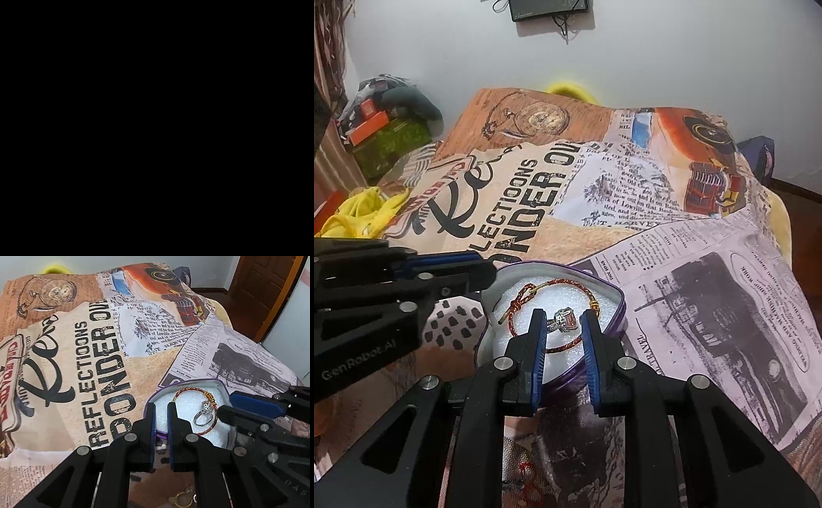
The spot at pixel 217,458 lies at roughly 6 centimeters from the camera.
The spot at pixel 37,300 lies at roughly 31 centimeters from the camera.
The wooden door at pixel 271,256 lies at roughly 88 centimeters from the camera.
